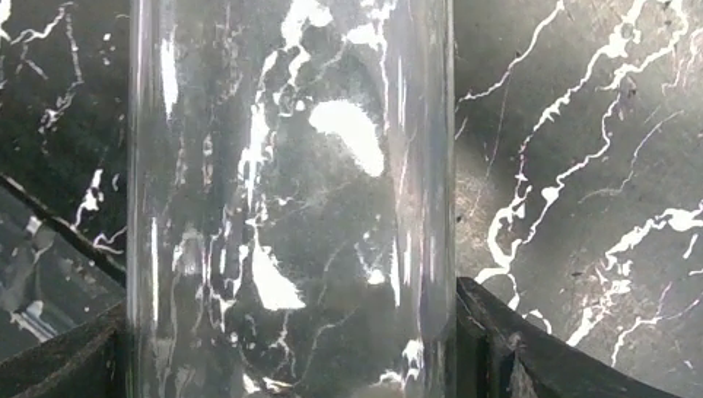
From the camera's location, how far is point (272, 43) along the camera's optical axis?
0.304 ft

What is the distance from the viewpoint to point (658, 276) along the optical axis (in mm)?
283

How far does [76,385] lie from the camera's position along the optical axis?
0.086 meters

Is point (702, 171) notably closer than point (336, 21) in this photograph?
No

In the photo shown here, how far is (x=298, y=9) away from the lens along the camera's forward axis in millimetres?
93

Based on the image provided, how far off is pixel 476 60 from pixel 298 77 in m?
0.209

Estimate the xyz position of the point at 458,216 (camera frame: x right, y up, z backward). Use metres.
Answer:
(0.051, -0.008, -0.304)

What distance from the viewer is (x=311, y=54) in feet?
0.307

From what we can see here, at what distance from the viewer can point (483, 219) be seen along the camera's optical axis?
30.1 centimetres

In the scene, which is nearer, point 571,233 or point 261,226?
point 261,226

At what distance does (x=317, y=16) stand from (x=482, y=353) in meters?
0.062

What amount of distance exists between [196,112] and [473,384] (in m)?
0.069

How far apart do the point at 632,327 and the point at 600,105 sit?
104mm

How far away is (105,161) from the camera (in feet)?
1.177

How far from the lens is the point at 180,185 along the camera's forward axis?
0.093 meters

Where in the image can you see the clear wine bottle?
[290,120]

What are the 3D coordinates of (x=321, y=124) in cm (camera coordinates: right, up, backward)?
(-0.4, 1.1, -9.4)

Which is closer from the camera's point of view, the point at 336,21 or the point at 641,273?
the point at 336,21
